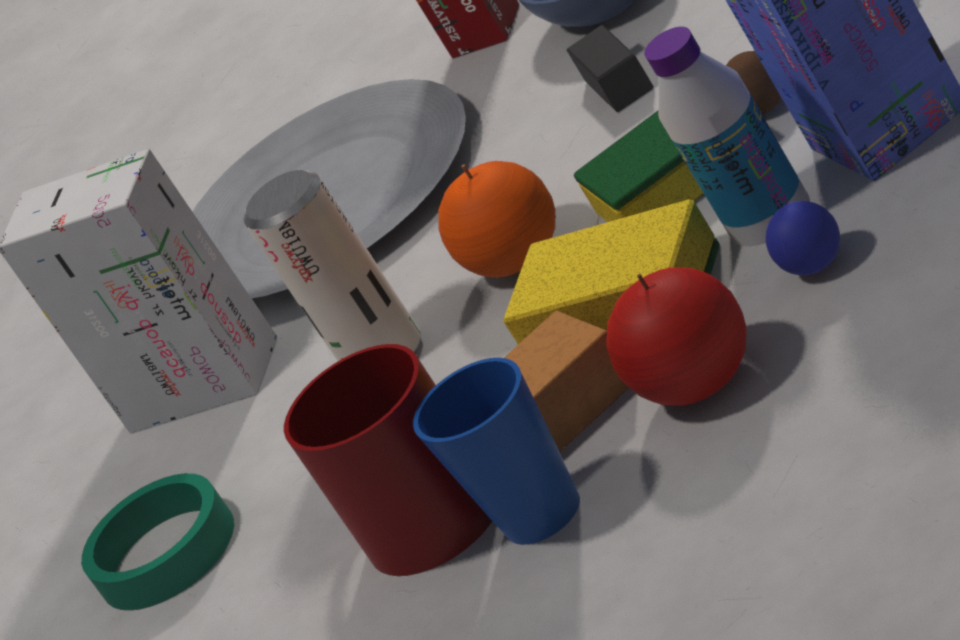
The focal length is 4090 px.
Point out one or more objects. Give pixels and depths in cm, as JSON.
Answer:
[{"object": "mug", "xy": [382, 461], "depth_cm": 227.0}, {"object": "plate", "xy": [355, 159], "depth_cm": 273.0}]

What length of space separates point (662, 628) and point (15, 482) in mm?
619

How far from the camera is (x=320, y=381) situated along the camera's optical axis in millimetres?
2333

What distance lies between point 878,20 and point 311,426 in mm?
403

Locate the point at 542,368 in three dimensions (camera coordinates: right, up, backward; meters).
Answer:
(0.036, -0.028, -2.338)

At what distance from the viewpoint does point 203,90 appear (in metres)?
2.938

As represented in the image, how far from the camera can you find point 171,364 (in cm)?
255.9

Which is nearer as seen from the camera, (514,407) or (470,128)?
(514,407)

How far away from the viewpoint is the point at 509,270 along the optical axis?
2.495 metres

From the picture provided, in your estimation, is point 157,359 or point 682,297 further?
point 157,359

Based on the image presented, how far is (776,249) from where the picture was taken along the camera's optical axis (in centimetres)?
233.0

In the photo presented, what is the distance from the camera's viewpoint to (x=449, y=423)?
2.283 meters

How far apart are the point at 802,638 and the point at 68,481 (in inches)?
26.17

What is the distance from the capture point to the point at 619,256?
239.6 cm

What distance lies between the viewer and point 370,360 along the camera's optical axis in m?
2.332

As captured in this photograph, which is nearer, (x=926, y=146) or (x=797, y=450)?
(x=797, y=450)

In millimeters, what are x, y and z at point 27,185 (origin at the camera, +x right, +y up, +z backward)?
(-328, 98, -2962)

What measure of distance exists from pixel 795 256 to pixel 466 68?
49.4 cm
